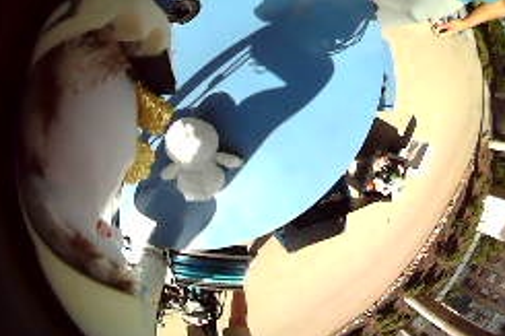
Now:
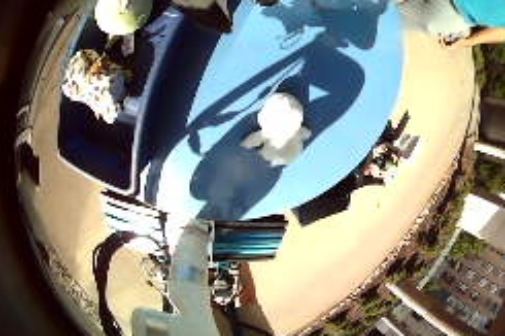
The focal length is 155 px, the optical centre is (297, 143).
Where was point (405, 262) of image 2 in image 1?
[424, 275]
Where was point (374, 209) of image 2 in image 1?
[384, 225]
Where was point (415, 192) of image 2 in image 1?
[429, 202]
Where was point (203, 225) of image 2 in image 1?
[158, 249]
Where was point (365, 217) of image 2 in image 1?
[375, 235]
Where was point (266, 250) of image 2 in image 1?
[232, 280]
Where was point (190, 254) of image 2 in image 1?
[146, 275]
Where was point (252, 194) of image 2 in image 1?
[188, 227]
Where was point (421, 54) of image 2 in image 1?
[421, 54]
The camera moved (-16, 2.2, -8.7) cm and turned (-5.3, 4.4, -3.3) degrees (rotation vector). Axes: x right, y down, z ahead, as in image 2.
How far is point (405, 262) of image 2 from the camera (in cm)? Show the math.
Match in image 1: (424, 275)
Lens distortion: too large to triangulate
Depth by eye ~ 345.5 cm
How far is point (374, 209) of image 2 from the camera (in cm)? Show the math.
Match in image 1: (384, 225)
Lens distortion: too large to triangulate
Depth by eye ~ 206.7 cm
